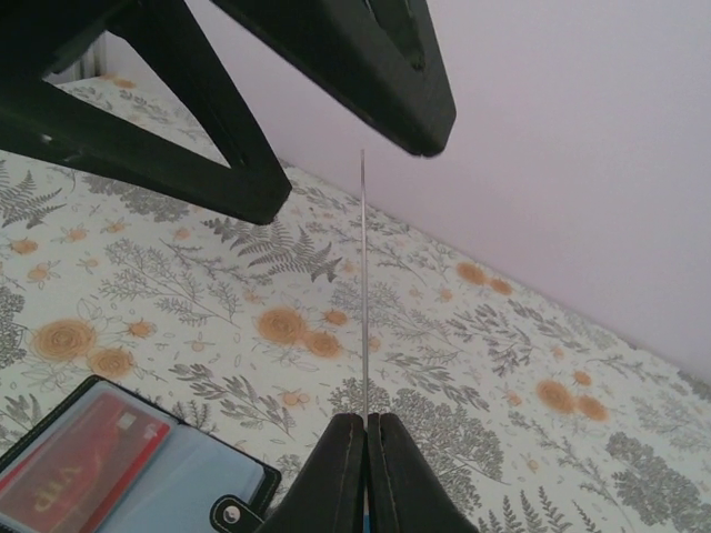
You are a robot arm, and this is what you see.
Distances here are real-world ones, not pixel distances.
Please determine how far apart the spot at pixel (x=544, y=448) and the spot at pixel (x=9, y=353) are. They're about 44 cm apart.
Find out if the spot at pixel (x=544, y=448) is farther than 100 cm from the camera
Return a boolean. false
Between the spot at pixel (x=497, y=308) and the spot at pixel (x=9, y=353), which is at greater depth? The farther one is the spot at pixel (x=497, y=308).
